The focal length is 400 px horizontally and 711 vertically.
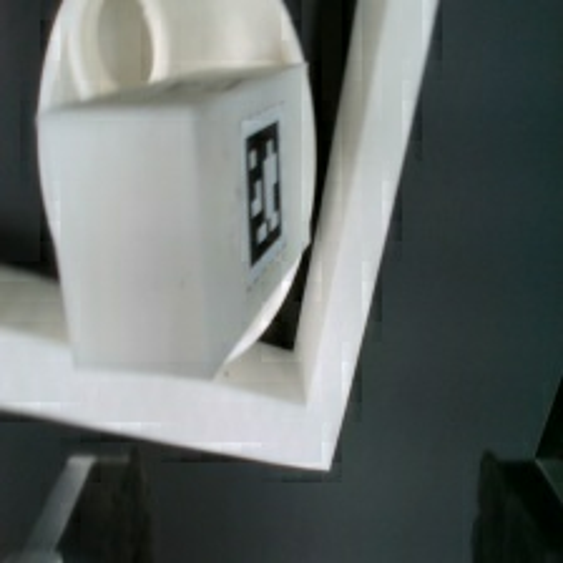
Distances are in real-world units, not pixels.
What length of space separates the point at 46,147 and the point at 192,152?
3.2 centimetres

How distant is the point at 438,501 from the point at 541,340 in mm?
86

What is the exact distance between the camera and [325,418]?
190 millimetres

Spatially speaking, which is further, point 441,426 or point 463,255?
point 441,426

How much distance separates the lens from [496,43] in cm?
19.8

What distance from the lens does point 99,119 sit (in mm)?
81

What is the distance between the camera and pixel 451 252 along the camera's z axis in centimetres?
22.0

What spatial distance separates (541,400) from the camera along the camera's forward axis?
261mm

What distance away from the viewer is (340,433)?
233 mm

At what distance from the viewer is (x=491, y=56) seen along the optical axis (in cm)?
19.9

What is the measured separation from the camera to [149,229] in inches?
3.32

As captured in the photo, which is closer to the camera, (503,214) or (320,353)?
(320,353)

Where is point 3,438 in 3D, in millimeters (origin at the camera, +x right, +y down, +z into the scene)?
(-135, 44, 190)

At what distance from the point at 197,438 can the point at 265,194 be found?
3.67 inches

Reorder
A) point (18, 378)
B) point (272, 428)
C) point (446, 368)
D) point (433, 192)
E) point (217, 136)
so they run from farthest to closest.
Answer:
point (446, 368), point (433, 192), point (272, 428), point (18, 378), point (217, 136)

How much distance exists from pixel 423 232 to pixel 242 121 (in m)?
0.14

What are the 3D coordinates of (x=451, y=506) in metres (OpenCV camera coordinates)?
(0.111, 0.086, 0.266)

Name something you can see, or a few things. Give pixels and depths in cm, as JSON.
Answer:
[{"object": "seat", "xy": [189, 36], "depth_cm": 16.1}]
